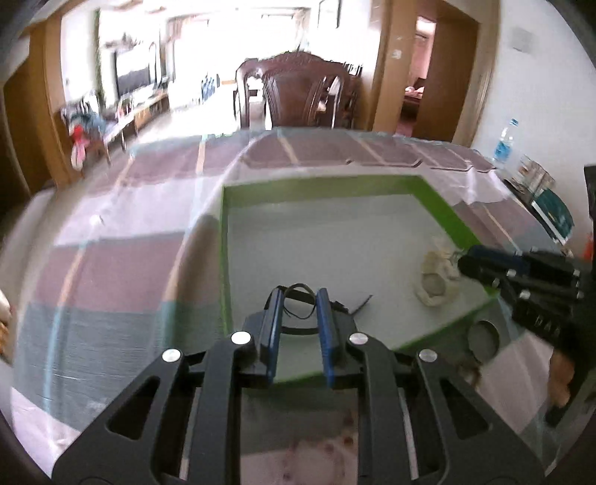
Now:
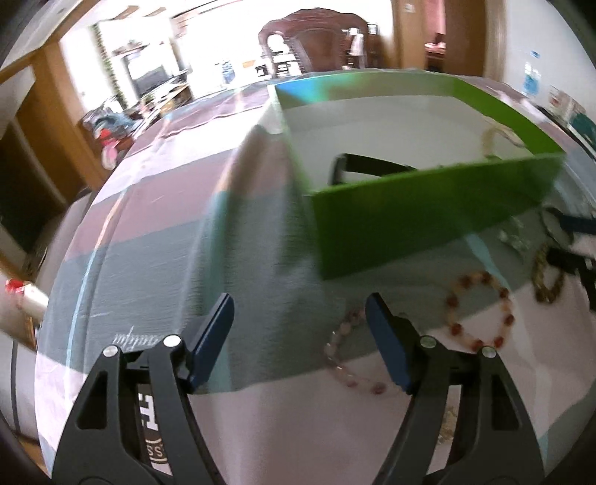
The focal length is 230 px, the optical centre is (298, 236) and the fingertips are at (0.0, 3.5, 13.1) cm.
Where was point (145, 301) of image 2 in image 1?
[114, 380]
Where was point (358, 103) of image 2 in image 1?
[309, 205]
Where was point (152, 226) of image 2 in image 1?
[112, 307]
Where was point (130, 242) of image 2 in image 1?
[93, 315]
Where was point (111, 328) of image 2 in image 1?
[85, 393]
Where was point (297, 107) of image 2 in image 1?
[246, 210]
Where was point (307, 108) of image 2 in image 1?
[255, 209]
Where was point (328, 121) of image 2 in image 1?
[275, 225]
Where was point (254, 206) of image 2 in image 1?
[199, 316]
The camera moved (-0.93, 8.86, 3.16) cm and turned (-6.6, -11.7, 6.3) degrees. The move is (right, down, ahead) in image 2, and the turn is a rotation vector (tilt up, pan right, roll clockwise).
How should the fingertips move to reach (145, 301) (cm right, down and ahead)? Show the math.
In image 1: (114, 380)
Lens distortion: too large to triangulate
Depth by eye ~ 15.4 cm
Right of the camera ~ -12.7 cm
Down from the camera ~ 5.4 cm
From the fingertips = (right, down, depth) - fingertips = (-12.7, 5.4, 15.4) - (0.0, 3.5, 13.1) = (-12.7, 1.9, 2.3) cm
Would the fingertips close on that exact spot? no
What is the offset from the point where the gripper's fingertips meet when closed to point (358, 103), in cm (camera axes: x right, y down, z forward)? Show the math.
In image 1: (309, 205)
Lens distortion: too large to triangulate
Depth by eye ~ 24.3 cm
Right of the camera ~ 7.4 cm
Down from the camera ~ -16.3 cm
From the fingertips = (right, down, depth) - fingertips = (7.4, -16.3, 24.3) - (0.0, 3.5, 13.1) = (7.4, -19.8, 11.2) cm
Would the fingertips close on that exact spot? no
